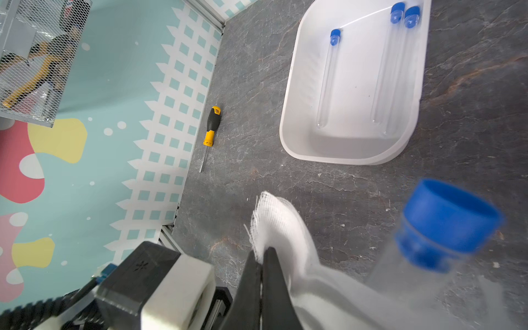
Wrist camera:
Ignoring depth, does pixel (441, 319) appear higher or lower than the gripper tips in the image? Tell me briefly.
In the image, pixel (441, 319) appears lower than the gripper tips.
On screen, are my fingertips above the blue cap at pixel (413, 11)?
No.
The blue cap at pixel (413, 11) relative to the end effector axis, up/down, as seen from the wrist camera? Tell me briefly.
Target offset 14.2cm up.
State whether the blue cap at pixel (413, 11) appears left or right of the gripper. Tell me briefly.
Hmm, right.
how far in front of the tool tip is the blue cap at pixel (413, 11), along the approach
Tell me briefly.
23.7cm ahead.
